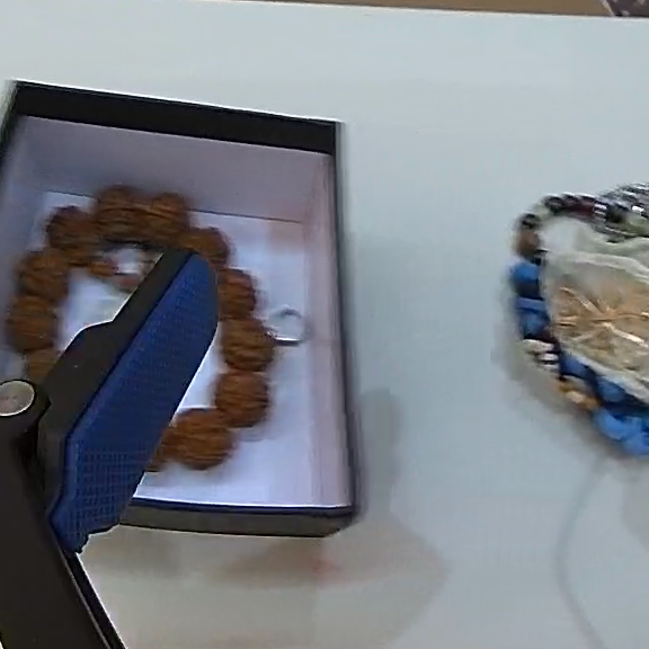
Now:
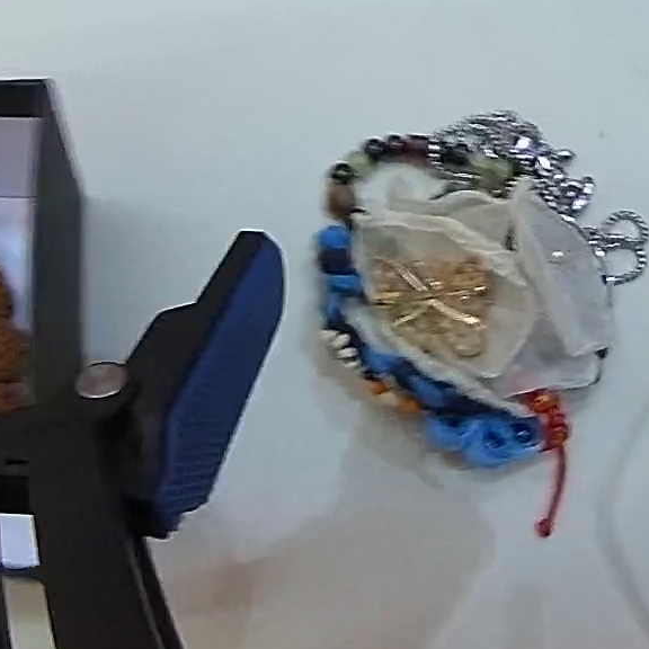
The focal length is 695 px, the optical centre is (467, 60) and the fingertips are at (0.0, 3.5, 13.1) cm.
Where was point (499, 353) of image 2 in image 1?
out of view
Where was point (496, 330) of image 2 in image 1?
out of view
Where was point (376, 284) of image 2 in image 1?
[558, 309]
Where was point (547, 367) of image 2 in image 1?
out of view
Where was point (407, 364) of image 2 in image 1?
[590, 370]
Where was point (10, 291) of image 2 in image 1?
[257, 294]
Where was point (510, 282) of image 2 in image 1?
out of view
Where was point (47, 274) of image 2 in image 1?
[343, 284]
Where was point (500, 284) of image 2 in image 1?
out of view
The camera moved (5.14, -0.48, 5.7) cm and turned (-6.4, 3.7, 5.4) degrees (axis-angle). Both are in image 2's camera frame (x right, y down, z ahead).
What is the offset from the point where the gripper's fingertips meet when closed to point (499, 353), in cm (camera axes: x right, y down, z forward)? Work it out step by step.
Match in image 1: out of view, so can't triangulate
Depth by eye ≈ 17.3 cm
Right of the camera ≈ 0.9 cm
Down from the camera ≈ 7.8 cm
From the fingertips = (right, down, depth) - fingertips = (0.9, 7.8, 17.3) - (0.0, 3.5, 13.1) = (0.9, 4.3, 4.2) cm
Would closing now pinch that exact spot? no
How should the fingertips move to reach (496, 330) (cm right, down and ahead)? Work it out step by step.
Match in image 1: out of view, so can't triangulate
Depth by eye ≈ 17.5 cm
Right of the camera ≈ 0.8 cm
Down from the camera ≈ 7.2 cm
From the fingertips = (right, down, depth) - fingertips = (0.8, 7.2, 17.5) - (0.0, 3.5, 13.1) = (0.8, 3.7, 4.4) cm
Would closing now pinch that exact spot? no
